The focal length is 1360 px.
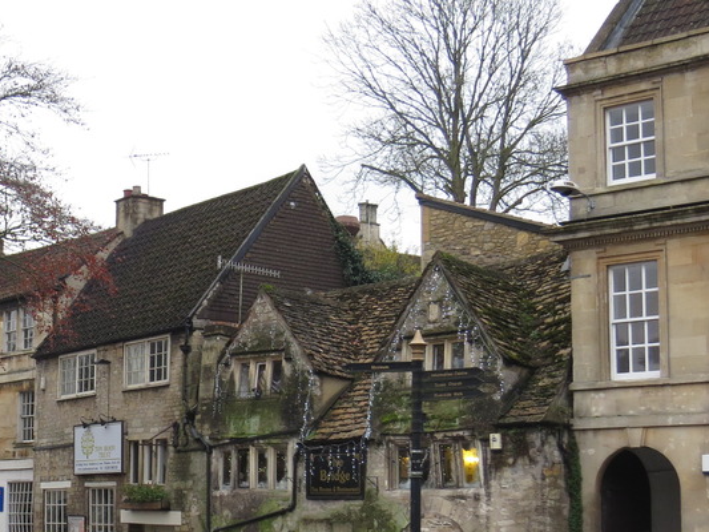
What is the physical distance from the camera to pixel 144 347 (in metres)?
34.7

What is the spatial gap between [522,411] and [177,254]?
1500 cm

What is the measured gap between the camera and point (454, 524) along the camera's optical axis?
25277mm

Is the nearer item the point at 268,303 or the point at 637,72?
the point at 637,72

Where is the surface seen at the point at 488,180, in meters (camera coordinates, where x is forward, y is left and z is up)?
(42.15, -4.17, 2.66)

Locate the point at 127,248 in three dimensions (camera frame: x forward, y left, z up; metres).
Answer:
(39.91, 6.71, 0.53)

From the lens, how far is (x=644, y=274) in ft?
77.7

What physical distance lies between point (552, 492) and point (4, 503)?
2178 cm

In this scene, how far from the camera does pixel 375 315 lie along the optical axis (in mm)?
31244

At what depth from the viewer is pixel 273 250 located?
3526 cm

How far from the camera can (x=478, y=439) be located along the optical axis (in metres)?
25.1

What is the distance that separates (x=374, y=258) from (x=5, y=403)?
15596 millimetres

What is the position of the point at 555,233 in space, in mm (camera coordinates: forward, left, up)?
(24441, -3613, 586)

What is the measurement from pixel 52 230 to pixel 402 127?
16.0 meters

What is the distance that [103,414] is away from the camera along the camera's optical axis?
3573 cm

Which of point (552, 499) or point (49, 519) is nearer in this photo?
point (552, 499)

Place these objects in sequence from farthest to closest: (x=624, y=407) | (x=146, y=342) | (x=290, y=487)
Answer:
(x=146, y=342) → (x=290, y=487) → (x=624, y=407)

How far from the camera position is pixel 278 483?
29.3 metres

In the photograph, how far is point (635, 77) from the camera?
79.0 feet

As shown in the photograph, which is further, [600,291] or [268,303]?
[268,303]

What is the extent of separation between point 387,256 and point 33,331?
15469 millimetres

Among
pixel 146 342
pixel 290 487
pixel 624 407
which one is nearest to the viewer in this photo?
pixel 624 407

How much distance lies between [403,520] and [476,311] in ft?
14.1
